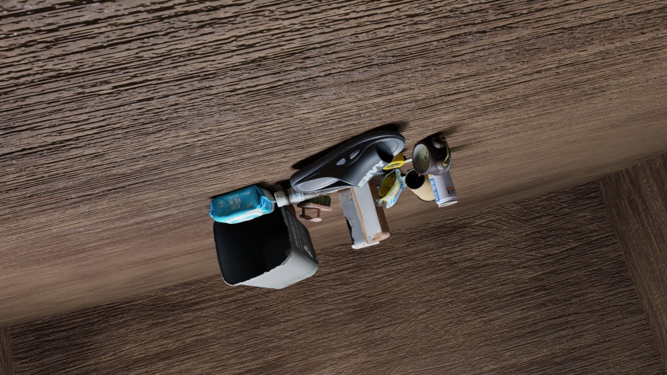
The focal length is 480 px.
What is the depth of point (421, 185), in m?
1.34
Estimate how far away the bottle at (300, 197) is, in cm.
111.9
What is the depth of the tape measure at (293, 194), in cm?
119.1
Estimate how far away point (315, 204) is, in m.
1.24
